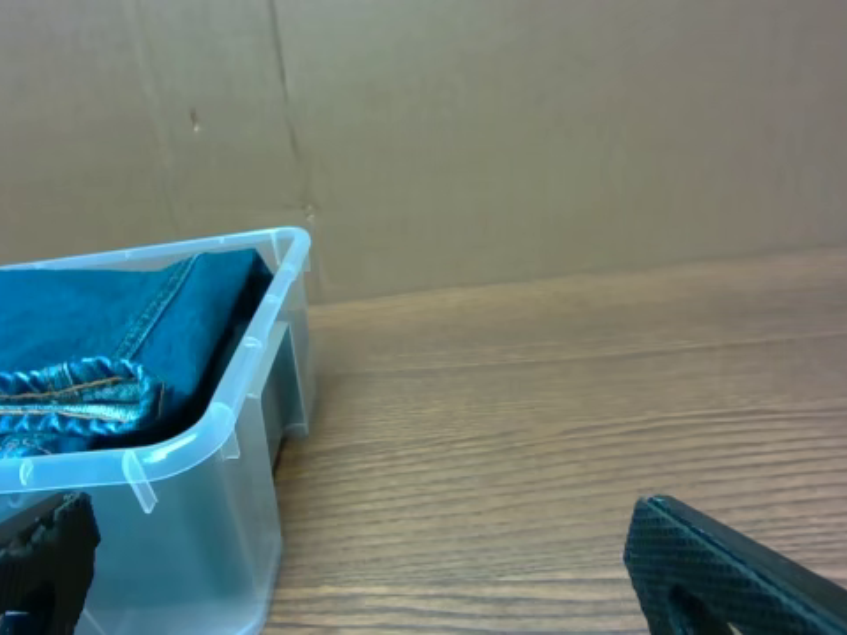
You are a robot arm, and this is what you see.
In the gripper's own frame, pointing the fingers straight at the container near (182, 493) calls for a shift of 2.7 inches to the left and 3.3 inches down.
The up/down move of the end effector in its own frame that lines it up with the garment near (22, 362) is 2.8 inches down.
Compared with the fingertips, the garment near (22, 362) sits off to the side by 6.9 inches to the left.
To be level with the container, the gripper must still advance 3.9 inches.
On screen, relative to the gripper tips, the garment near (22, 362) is higher.
